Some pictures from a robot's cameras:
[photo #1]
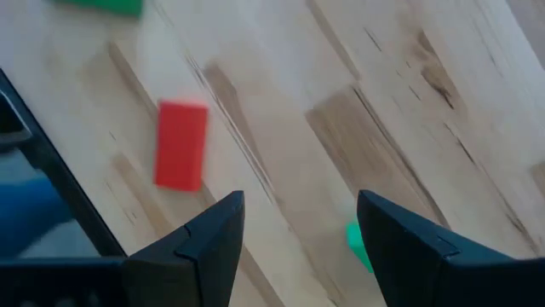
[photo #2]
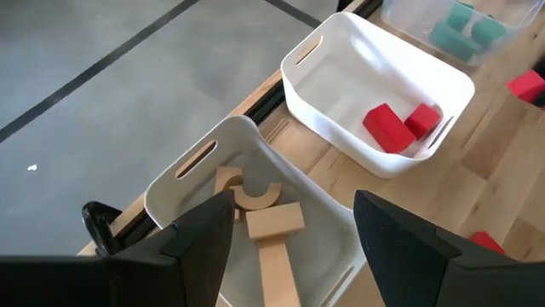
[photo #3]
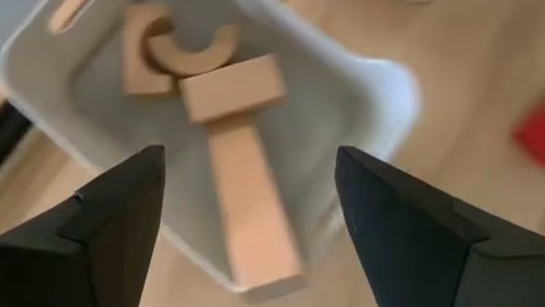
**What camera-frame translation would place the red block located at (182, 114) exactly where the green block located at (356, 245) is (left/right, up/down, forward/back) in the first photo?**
0.116 m right, then 0.088 m down, then 0.004 m forward.

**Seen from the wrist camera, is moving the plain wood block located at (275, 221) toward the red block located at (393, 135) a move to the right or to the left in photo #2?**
Right.

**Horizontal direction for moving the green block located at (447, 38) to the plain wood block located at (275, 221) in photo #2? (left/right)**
Left.

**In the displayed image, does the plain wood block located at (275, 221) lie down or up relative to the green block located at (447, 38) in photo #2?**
Down.

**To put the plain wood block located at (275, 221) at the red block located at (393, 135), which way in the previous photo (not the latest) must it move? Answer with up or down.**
Up.

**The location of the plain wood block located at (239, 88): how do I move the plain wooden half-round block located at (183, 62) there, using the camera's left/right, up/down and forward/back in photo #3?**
0.037 m right, then 0.017 m down, then 0.006 m back.

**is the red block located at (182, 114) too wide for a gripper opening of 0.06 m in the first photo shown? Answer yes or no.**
No.

